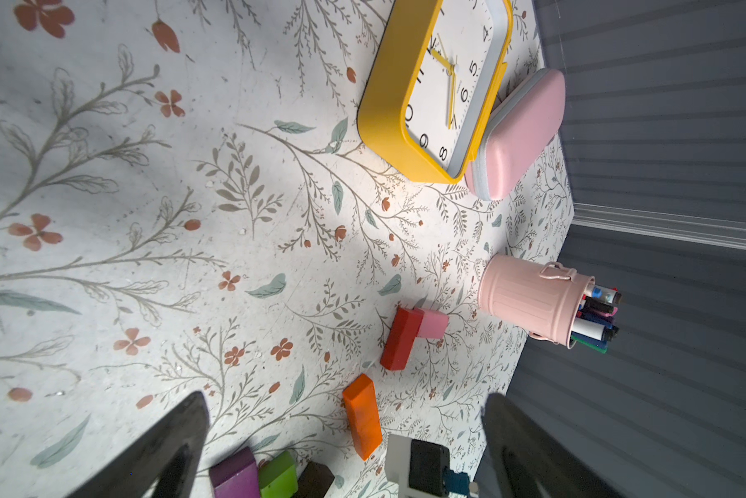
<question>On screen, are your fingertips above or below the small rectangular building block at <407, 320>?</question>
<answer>below</answer>
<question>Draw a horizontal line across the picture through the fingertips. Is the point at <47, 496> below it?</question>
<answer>yes</answer>
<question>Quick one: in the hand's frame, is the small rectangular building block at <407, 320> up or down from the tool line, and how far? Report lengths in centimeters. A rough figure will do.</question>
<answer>down 10 cm</answer>
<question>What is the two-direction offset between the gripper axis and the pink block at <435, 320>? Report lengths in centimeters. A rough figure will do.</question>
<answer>right 10 cm, down 12 cm</answer>
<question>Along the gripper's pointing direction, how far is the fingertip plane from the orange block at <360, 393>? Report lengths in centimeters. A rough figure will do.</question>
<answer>11 cm</answer>
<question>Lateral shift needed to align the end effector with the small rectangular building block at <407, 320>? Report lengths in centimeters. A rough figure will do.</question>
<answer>right 6 cm</answer>
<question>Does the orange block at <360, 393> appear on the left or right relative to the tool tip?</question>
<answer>right</answer>
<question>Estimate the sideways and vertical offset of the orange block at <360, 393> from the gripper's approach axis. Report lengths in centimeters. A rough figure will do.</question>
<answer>right 1 cm, down 14 cm</answer>
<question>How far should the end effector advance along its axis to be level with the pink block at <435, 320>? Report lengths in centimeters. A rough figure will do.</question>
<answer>19 cm</answer>
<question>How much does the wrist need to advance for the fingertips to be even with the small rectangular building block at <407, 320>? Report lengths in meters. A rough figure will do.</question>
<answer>0.16 m</answer>
